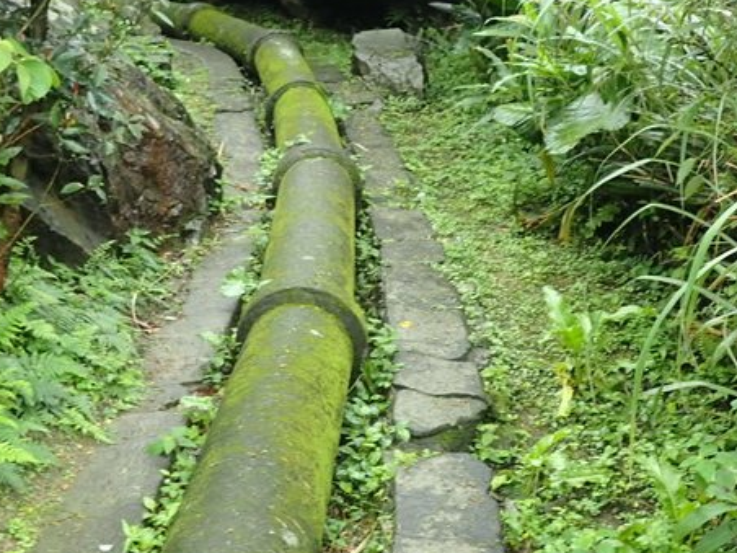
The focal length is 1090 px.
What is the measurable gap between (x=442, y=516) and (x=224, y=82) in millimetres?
4713

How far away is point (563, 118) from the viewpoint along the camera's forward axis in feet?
14.7

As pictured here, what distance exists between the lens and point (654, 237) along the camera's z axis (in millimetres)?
4380

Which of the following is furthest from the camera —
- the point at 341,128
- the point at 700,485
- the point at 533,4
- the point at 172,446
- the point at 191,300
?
the point at 341,128

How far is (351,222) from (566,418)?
1.51 m

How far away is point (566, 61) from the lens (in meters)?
4.76

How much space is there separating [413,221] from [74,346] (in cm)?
193

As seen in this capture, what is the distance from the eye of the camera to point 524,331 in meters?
4.05

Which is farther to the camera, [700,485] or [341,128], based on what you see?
[341,128]

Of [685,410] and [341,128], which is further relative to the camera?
[341,128]

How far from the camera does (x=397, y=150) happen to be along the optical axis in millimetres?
6161

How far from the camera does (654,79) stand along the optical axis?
157 inches

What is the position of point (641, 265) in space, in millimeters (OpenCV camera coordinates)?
(1076, -45, 4257)

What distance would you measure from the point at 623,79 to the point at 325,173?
4.62 ft

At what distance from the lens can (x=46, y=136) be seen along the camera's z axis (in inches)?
166

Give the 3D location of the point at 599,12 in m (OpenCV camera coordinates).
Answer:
(0.95, -1.08, 4.46)

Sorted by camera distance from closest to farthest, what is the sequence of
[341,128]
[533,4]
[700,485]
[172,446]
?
[700,485] → [172,446] → [533,4] → [341,128]

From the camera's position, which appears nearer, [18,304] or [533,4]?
[18,304]

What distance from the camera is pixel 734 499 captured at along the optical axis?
8.30 feet

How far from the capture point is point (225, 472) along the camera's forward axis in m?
2.76

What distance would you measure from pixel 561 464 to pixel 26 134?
221 centimetres

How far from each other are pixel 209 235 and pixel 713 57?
236cm

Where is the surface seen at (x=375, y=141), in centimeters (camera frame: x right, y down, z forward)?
(5, -78, 630)
